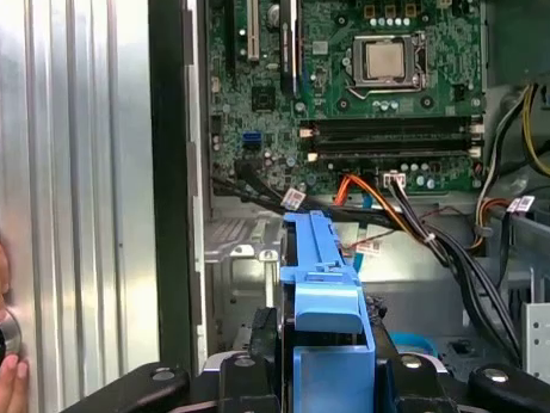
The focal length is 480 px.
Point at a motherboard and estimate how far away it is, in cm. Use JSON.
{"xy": [346, 55], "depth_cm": 42.0}
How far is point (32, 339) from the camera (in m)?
0.45
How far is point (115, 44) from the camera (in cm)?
44.4
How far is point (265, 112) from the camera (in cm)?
42.2
